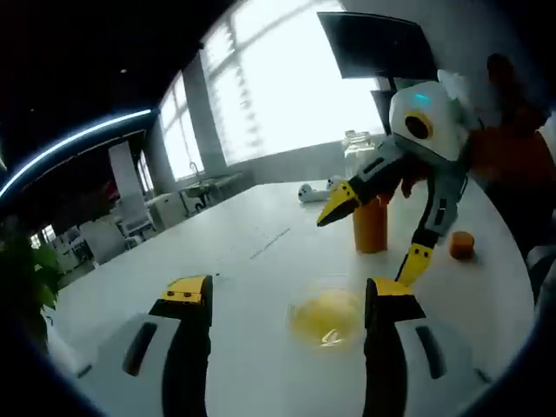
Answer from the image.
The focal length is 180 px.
The orange bottle @ column 370, row 225 — depth? Answer: about 0.284 m
The white table @ column 252, row 287 — depth? Answer: about 0.297 m
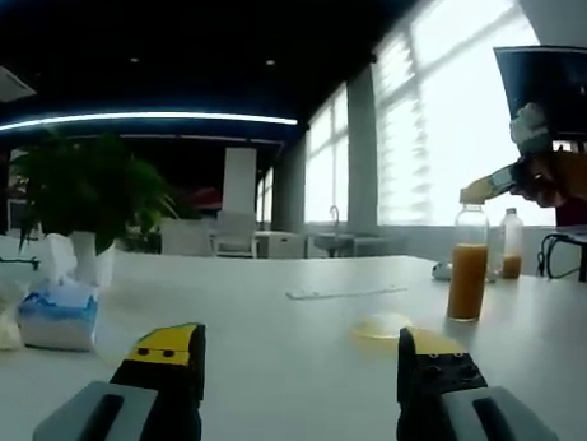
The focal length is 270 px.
Pixel column 180, row 88 — depth? Answer: about 3.173 m
The flat yellowish Petri dish @ column 383, row 328 — depth? Answer: about 0.377 m
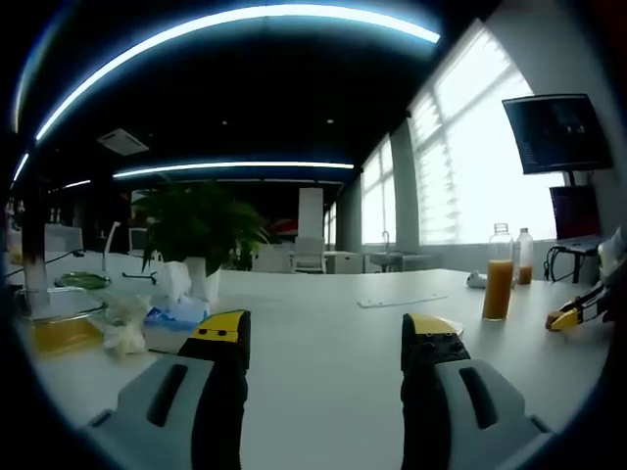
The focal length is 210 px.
Pixel column 422, row 168 — depth? Answer: about 2.114 m
The smooth white counter @ column 323, row 334 — depth? Answer: about 0.347 m
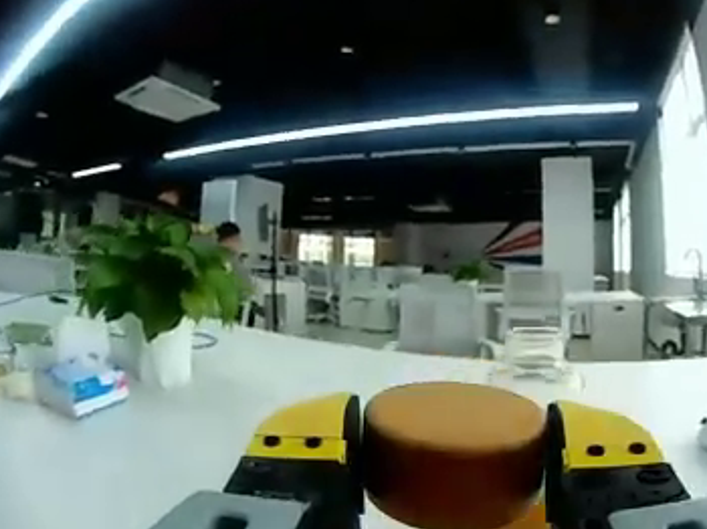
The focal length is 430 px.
The round brown cork stopper @ column 453, row 451 — depth? Answer: about 0.083 m
Pixel column 528, row 184 — depth? Answer: about 5.030 m
